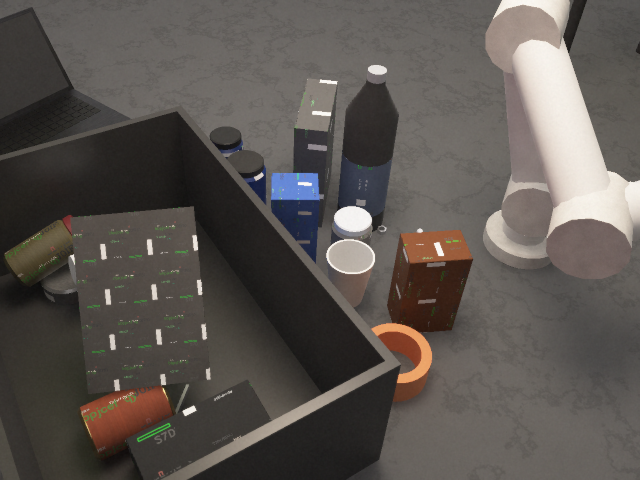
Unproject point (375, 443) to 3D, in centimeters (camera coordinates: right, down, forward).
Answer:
(7.1, 26.0, 81.2)

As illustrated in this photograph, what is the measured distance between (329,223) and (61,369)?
52.3 centimetres

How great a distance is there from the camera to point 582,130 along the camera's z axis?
0.84 m

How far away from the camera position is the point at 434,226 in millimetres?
1199

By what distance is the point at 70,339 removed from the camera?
97.1cm

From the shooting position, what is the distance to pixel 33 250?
0.97 m

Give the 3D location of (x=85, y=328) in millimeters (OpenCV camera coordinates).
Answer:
(-302, 114, 817)

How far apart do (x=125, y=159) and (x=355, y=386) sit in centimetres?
59.1

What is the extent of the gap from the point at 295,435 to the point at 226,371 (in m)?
0.30

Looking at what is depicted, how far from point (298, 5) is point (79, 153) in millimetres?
1083

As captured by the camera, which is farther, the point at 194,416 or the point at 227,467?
the point at 194,416

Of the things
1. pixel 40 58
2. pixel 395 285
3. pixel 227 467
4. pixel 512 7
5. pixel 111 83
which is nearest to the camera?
pixel 227 467

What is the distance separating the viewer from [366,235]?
1057mm

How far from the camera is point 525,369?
0.97 metres

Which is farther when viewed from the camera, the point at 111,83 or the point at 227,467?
the point at 111,83

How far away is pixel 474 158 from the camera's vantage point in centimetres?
136.2

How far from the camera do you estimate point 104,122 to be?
4.510ft
